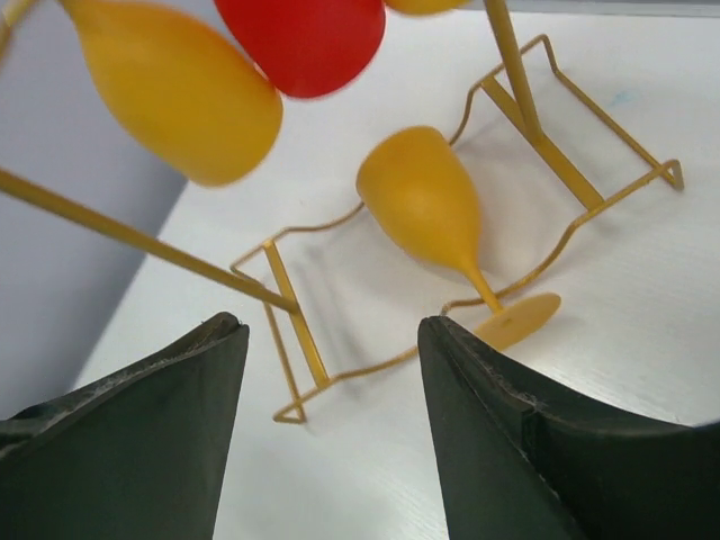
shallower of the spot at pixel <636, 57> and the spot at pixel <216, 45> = the spot at pixel <216, 45>
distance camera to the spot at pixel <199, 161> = 27 cm
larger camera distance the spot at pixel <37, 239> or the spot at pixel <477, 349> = the spot at pixel <37, 239>
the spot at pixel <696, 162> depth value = 34 cm
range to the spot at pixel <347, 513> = 38 cm
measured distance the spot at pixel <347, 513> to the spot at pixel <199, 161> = 28 cm
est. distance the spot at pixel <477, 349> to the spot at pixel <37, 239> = 60 cm
